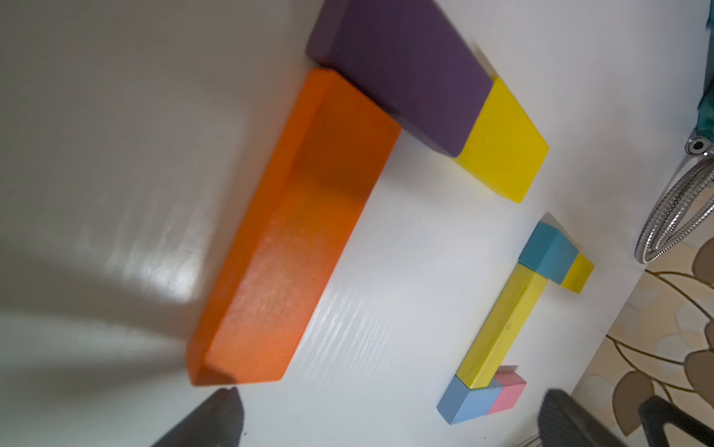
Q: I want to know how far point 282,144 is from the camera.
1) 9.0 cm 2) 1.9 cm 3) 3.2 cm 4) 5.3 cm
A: 1
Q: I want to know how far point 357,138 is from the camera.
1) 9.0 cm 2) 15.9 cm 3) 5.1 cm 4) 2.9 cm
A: 1
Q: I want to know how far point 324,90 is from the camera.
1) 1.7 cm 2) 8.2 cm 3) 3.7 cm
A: 2
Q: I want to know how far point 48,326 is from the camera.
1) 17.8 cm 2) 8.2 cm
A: 2
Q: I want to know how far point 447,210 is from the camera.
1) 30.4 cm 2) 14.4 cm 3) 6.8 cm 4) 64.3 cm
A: 2
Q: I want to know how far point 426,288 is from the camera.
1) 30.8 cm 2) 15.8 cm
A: 2
